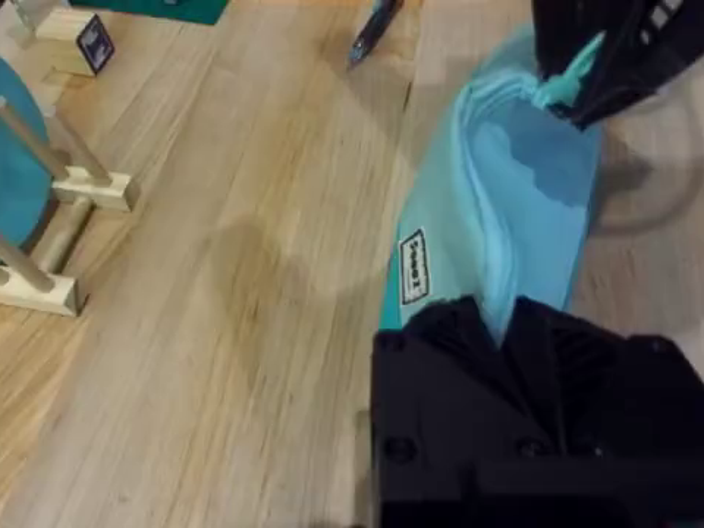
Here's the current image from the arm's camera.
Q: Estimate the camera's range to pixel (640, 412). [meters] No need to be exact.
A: 0.12
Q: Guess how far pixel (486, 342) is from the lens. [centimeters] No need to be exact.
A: 15
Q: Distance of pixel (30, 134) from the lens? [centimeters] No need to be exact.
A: 27
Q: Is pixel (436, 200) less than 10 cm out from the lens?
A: No.
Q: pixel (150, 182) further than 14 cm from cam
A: Yes.
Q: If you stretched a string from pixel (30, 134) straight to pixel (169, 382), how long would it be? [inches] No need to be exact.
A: 6
